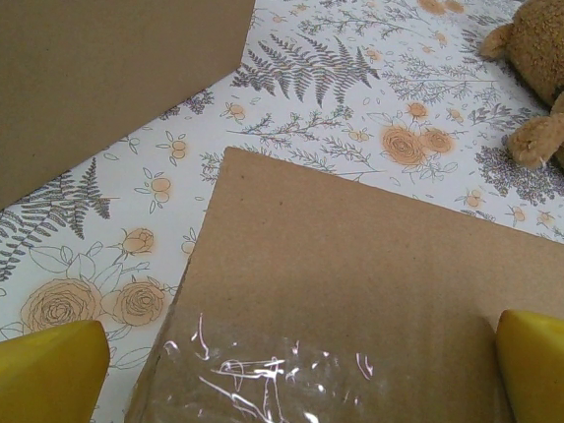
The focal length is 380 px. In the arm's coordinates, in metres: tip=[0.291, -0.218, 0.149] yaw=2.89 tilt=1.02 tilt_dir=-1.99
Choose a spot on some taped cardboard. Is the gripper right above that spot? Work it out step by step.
Taped cardboard: at (318, 261)
Spot straight below the gripper: (297, 335)
Error right in the picture ≈ 0.001 m
Error up in the picture ≈ 0.013 m
Picture right, in the arm's axes = (cos(yaw), sin(yaw)) = (cos(2.89), sin(2.89)) = (-0.969, 0.249)
Picture up, in the arm's axes = (-sin(yaw), cos(yaw)) = (-0.249, -0.969)
Move = error right * picture right + error up * picture up = 0.001 * (-0.969, 0.249) + 0.013 * (-0.249, -0.969) = (-0.004, -0.012) m
Target = tip + move = (0.291, -0.218) + (-0.004, -0.012) = (0.287, -0.230) m
Distance to move = sqrt((-0.004)^2 + (-0.012)^2) = 0.013 m
Lined up (within 0.02 m)? 0.013 < 0.02, so yes
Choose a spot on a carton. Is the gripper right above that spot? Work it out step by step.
Carton: at (88, 47)
Spot straight below the gripper: (297, 335)
Error right in the picture ≈ -0.095 m
Error up in the picture ≈ 0.149 m
Picture right, in the arm's axes = (cos(yaw), sin(yaw)) = (cos(2.89), sin(2.89)) = (-0.969, 0.249)
Picture up, in the arm's axes = (-sin(yaw), cos(yaw)) = (-0.249, -0.969)
Move = error right * picture right + error up * picture up = -0.095 * (-0.969, 0.249) + 0.149 * (-0.249, -0.969) = (0.055, -0.168) m
Target = tip + move = (0.291, -0.218) + (0.055, -0.168) = (0.346, -0.386) m
Distance to move = sqrt(0.055^2 + (-0.168)^2) = 0.177 m
Lined up (within 0.02 m)? 0.177 >= 0.02, so no
